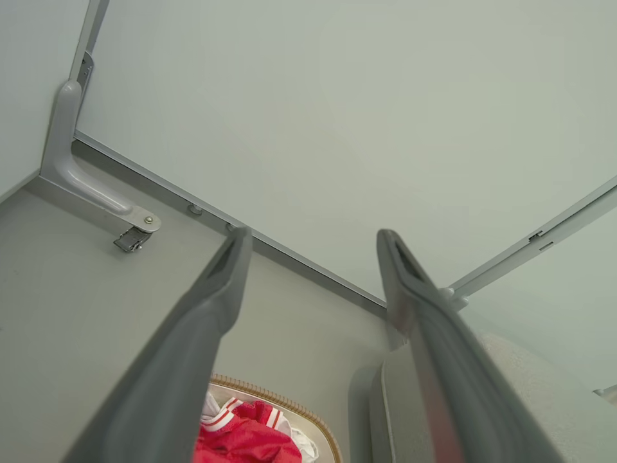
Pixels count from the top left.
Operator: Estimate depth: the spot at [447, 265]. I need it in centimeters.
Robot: Roughly 81 cm.
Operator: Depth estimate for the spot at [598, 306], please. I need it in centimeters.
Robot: It's 91 cm away.
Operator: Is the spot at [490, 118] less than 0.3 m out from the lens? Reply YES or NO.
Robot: NO
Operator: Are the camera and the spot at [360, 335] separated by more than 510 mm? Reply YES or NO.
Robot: YES
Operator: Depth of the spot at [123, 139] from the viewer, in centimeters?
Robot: 60 cm.
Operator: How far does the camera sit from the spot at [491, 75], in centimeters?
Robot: It's about 51 cm away.
